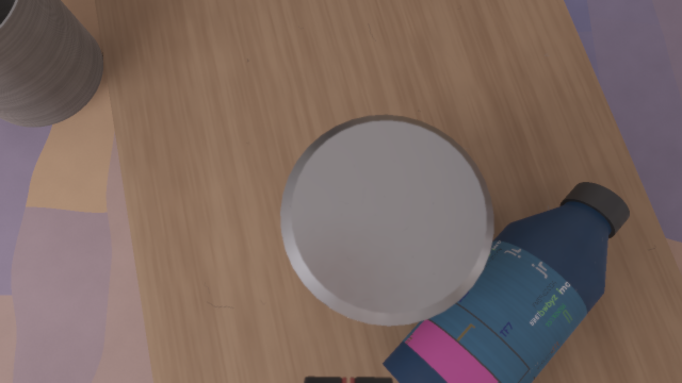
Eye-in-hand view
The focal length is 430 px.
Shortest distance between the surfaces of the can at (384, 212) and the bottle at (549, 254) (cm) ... 1.0
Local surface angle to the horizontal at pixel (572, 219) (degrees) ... 41
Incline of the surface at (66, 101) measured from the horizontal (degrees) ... 89
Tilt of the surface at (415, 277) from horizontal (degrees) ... 0
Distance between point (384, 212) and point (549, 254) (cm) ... 10.1
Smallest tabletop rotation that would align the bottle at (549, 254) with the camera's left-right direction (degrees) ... 45
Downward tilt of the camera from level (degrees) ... 77
